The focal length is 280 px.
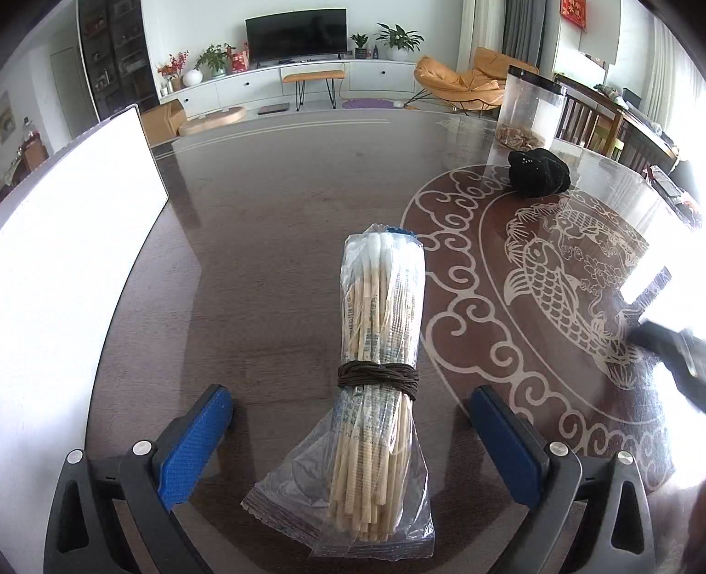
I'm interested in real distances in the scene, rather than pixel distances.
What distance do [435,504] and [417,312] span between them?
8.1cm

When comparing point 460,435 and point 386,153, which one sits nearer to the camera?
point 460,435

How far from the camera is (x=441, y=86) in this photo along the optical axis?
1449 mm

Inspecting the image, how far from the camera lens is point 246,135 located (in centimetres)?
31.9

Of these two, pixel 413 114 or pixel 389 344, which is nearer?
pixel 389 344

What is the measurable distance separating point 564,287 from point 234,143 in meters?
0.38

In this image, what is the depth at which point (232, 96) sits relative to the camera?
6.582 feet

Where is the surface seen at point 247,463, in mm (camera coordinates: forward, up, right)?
(96, -73, -45)

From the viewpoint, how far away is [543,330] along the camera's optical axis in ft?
0.45

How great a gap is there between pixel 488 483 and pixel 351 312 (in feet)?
0.32

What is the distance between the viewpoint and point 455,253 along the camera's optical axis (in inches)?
6.86

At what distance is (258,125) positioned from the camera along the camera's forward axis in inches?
13.64

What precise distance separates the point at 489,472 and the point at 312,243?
0.529ft

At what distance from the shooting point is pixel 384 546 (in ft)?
0.24

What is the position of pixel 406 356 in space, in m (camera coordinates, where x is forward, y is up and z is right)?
(0.100, -0.025, 0.020)

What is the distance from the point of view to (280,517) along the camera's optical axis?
8.0 cm

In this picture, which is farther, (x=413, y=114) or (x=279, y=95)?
(x=279, y=95)
